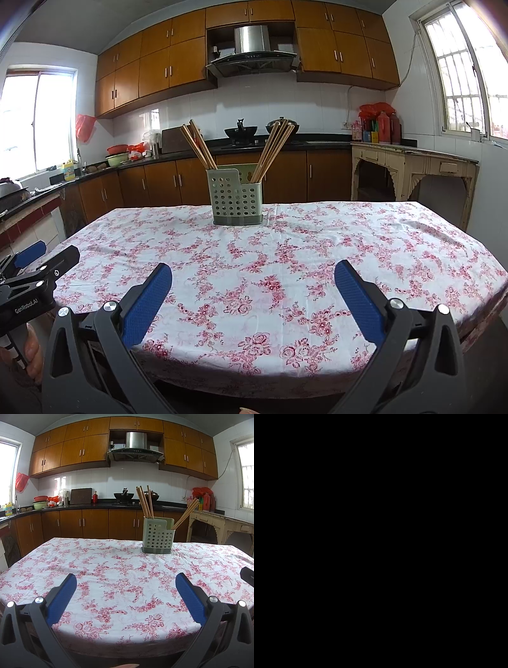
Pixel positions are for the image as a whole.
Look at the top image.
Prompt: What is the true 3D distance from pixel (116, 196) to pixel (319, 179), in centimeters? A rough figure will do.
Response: ~200 cm

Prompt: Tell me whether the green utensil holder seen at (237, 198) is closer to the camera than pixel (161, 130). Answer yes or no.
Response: yes

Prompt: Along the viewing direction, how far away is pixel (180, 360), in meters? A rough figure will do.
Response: I'd estimate 0.16 m.

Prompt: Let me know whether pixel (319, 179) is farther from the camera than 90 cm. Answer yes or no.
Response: yes

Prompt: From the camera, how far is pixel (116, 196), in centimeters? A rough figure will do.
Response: Looks like 169 cm.

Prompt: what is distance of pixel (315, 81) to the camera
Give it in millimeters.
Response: 1742 mm, roughly.

